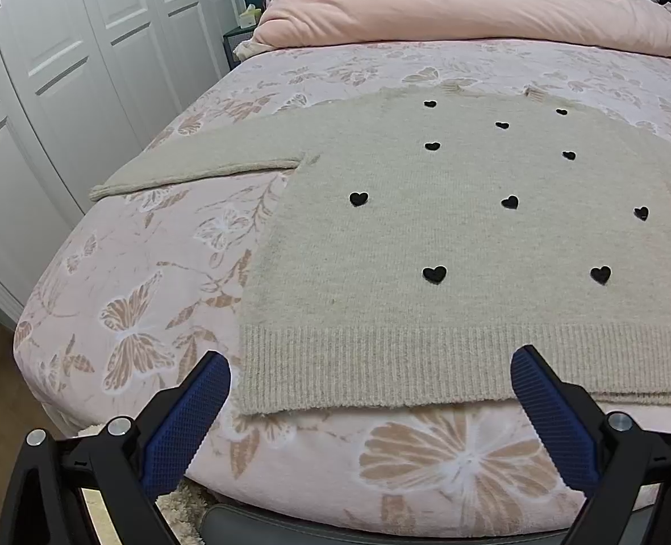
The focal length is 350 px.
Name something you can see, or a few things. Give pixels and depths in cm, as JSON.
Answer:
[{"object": "floral pink bed", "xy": [143, 312], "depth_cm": 32.5}, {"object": "pink floral cover", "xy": [154, 277], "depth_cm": 35.3}]

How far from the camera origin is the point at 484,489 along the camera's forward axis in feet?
0.612

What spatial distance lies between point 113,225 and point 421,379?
0.462 metres

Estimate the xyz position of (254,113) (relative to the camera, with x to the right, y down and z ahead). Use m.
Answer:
(-0.157, -0.292, 0.595)

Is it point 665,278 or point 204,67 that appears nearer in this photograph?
point 665,278

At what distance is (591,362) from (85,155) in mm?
1410

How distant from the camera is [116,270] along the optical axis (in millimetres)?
374

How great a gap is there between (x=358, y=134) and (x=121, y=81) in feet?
3.904

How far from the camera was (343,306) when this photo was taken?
28.7 centimetres

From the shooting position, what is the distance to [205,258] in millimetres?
360

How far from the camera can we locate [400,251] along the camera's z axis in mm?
312

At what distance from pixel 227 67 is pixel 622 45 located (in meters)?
1.974

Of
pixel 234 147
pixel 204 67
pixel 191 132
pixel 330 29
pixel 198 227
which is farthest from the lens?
pixel 204 67

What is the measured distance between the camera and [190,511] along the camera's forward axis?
8.49 inches

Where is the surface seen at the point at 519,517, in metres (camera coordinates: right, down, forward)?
(0.120, 0.173, 0.172)

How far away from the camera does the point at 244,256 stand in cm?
35.3

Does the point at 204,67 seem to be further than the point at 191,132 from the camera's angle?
Yes

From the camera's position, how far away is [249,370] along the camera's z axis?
0.268 metres
